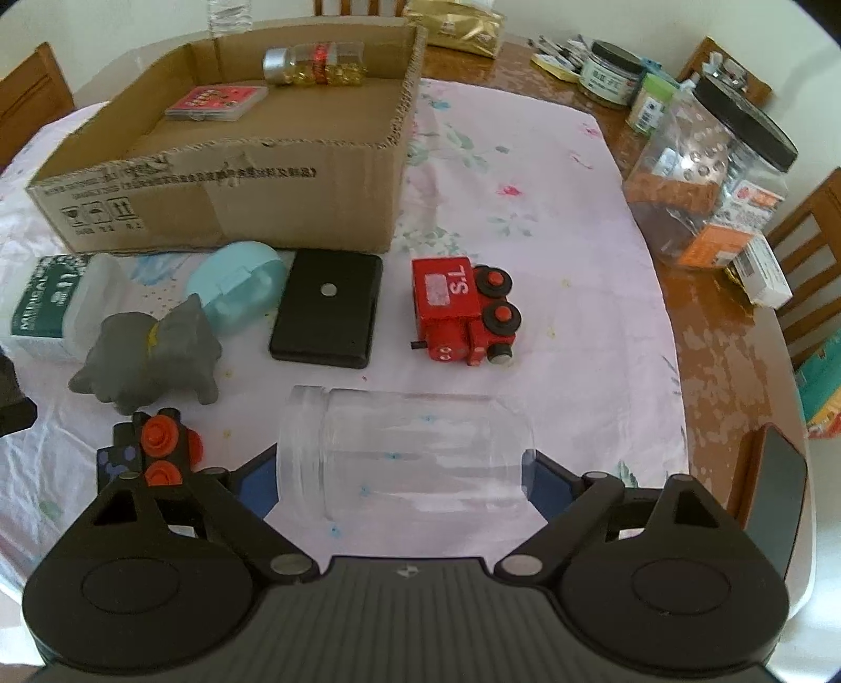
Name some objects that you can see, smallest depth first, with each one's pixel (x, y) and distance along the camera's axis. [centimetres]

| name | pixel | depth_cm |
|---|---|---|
| black red toy vehicle | [159, 448] | 13.9 |
| gray animal figurine | [135, 358] | 14.5 |
| cardboard box | [318, 167] | 15.8 |
| red toy train | [463, 311] | 17.8 |
| light blue plastic container | [239, 282] | 18.2 |
| red plastic case | [225, 102] | 25.9 |
| small glass bottle | [330, 63] | 26.4 |
| clear jar with black lid | [610, 75] | 32.7 |

